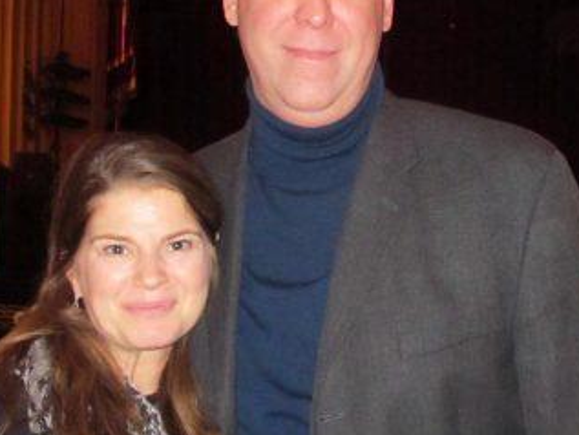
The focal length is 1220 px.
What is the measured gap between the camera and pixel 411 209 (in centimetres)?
182

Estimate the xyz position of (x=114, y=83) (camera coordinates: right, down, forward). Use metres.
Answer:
(-2.56, -1.96, 17.70)

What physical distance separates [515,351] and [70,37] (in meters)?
16.4

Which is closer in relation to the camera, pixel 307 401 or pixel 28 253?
pixel 307 401

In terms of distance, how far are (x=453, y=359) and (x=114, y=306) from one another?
51 cm

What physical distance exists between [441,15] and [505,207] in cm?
1852

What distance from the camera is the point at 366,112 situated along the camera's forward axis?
1.94 meters

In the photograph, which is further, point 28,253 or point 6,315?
point 28,253

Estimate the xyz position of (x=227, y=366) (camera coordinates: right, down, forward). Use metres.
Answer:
(-0.10, 0.23, 1.91)

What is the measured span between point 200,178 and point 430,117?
37cm

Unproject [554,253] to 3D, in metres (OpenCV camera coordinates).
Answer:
(0.36, 0.05, 1.70)

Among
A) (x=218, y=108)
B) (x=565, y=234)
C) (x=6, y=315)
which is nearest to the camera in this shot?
(x=565, y=234)

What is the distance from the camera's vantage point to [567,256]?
1698 mm

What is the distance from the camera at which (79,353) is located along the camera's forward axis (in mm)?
1812

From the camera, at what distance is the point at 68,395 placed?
1.75m

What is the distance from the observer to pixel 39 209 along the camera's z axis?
16.1 meters

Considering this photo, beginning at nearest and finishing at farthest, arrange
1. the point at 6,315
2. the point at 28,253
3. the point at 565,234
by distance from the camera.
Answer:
1. the point at 565,234
2. the point at 6,315
3. the point at 28,253

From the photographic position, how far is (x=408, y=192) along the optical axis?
182 centimetres

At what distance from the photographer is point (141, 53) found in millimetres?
19610

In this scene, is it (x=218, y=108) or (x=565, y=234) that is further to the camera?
(x=218, y=108)

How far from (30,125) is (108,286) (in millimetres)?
15801

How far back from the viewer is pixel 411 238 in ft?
5.92

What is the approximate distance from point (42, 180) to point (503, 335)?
48.8 ft
